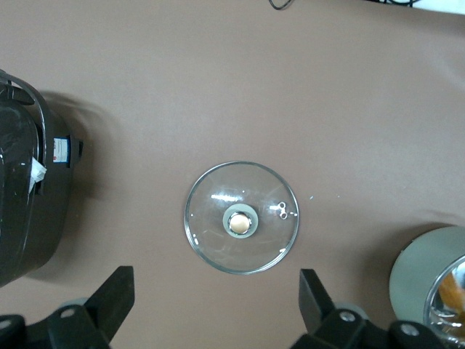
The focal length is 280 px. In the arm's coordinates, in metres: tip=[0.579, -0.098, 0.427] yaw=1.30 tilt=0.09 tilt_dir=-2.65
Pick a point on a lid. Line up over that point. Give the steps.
Lid: at (241, 214)
Spot straight below the gripper: (243, 202)
Error right in the picture ≈ -0.002 m
Error up in the picture ≈ -0.018 m
Picture right, in the arm's axes = (cos(yaw), sin(yaw)) = (cos(1.30), sin(1.30)) = (0.267, 0.964)
Picture up, in the arm's axes = (-sin(yaw), cos(yaw)) = (-0.964, 0.267)
Move = error right × picture right + error up × picture up = -0.002 × (0.267, 0.964) + (-0.018) × (-0.964, 0.267) = (0.017, -0.007) m
Target = tip + move = (0.579, -0.098) + (0.017, -0.007) = (0.596, -0.105) m
Length of the move = √(0.017² + (-0.007)²) = 0.018 m
Already lined up (within 0.02 m)? 0.018 < 0.02, so yes
